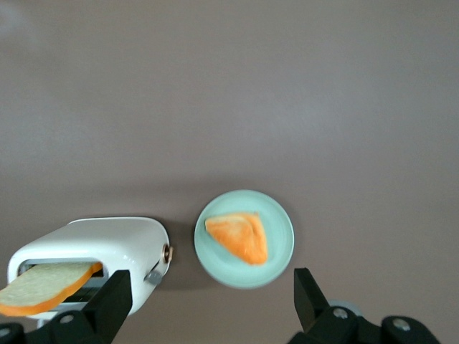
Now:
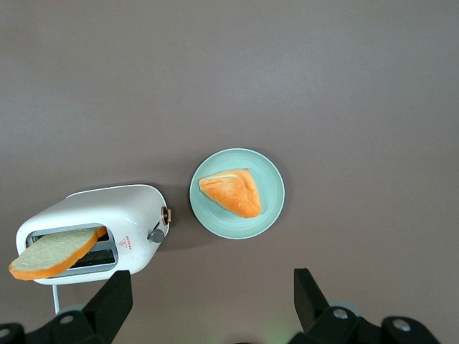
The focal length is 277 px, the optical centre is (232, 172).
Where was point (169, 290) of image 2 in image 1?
[161, 334]
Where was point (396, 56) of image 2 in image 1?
[420, 111]
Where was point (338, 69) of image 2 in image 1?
[359, 119]
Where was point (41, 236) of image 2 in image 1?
[35, 265]
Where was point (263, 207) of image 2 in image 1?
[270, 255]
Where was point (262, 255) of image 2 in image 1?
[264, 306]
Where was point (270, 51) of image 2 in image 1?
[291, 96]
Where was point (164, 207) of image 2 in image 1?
[166, 244]
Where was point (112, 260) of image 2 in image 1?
hidden
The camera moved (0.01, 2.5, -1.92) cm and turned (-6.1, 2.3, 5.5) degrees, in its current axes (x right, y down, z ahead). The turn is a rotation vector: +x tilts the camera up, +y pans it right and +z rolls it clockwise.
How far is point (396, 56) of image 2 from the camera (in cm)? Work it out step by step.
Match in image 1: (420, 111)
Lens distortion: small
Corrected for the turn = (420, 111) rotated by (6.1, -2.3, -5.5) degrees = (402, 64)
Parallax in y = 64 − 56 = 8 px, too small to triangulate
Depth ≈ 54.7 cm
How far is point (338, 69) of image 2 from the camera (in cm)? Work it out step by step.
Match in image 1: (359, 119)
Lens distortion: small
Corrected for the turn = (359, 119) rotated by (6.1, -2.3, -5.5) degrees = (342, 77)
Parallax in y = 77 − 69 = 8 px, too small to triangulate
Depth ≈ 55.3 cm
